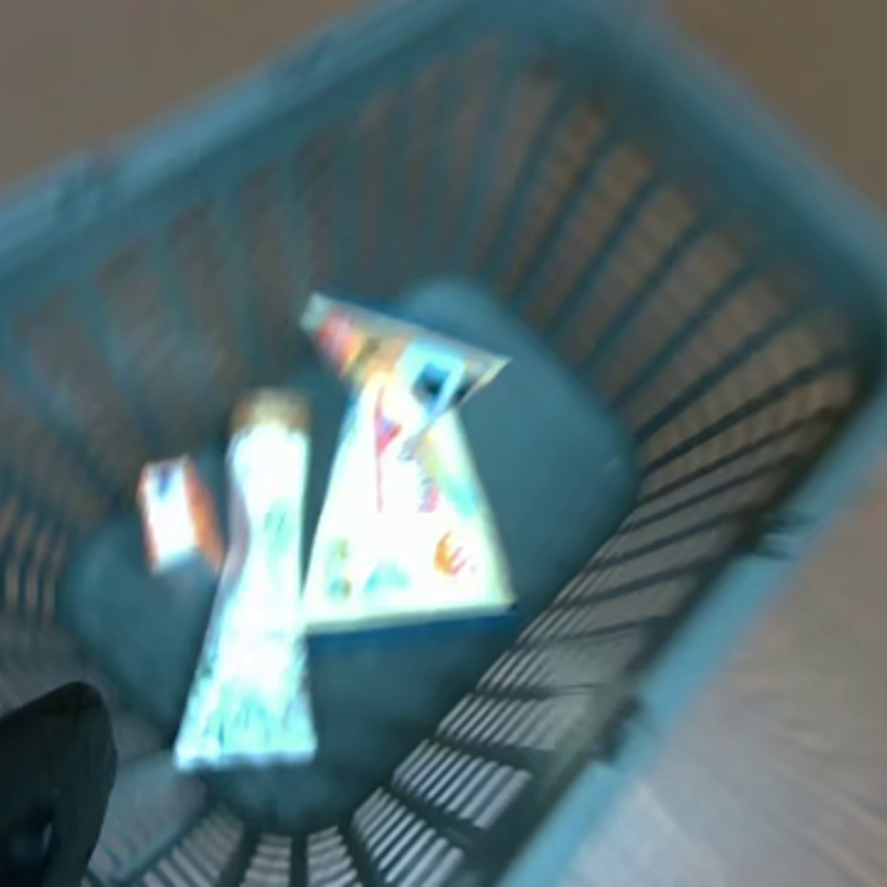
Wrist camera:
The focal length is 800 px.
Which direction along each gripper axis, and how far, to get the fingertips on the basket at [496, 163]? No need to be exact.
Left by 1cm / up by 1cm / forward by 44cm.
